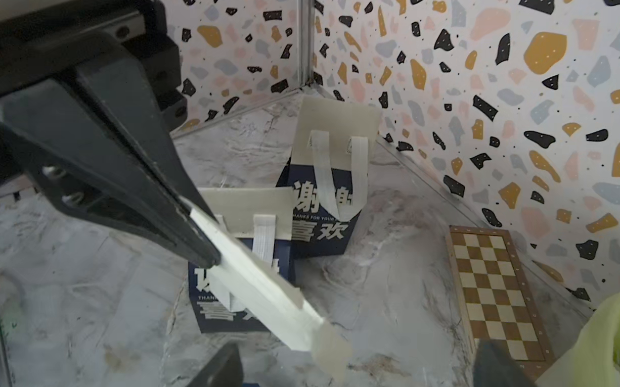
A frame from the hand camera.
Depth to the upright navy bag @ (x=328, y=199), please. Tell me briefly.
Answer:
0.514 m.
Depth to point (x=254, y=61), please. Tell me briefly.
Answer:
0.897 m.
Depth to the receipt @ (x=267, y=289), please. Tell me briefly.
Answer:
0.126 m.
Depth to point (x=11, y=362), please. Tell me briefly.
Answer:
0.524 m.
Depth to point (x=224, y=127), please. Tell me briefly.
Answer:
0.837 m.
